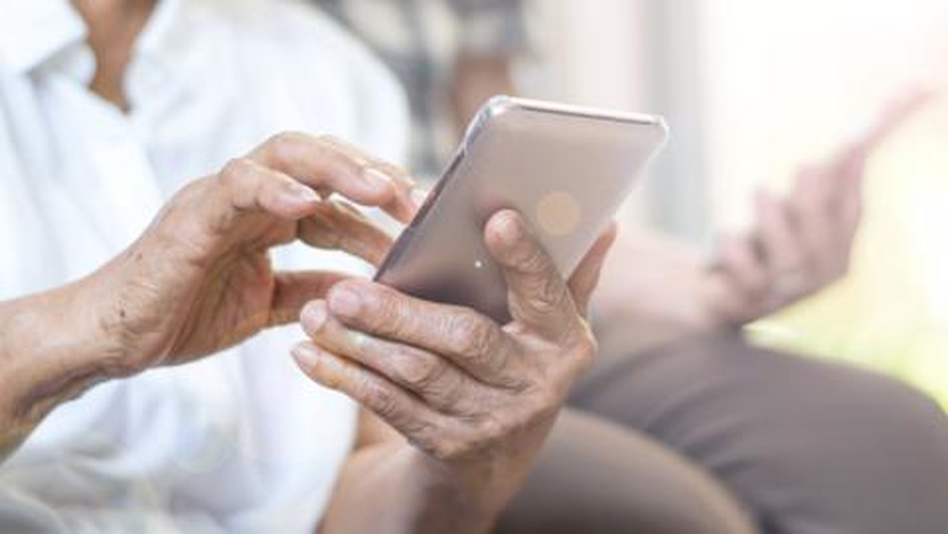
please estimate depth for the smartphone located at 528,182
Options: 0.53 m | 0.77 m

0.77 m

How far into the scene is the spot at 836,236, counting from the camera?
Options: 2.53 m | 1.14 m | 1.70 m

1.14 m

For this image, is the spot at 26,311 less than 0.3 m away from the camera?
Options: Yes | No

No

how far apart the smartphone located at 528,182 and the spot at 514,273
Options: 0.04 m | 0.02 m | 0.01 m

0.04 m

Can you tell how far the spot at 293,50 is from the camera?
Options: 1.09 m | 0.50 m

1.09 m

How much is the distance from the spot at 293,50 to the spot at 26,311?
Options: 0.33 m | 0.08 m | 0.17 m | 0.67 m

0.33 m

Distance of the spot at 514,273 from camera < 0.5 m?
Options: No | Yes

No

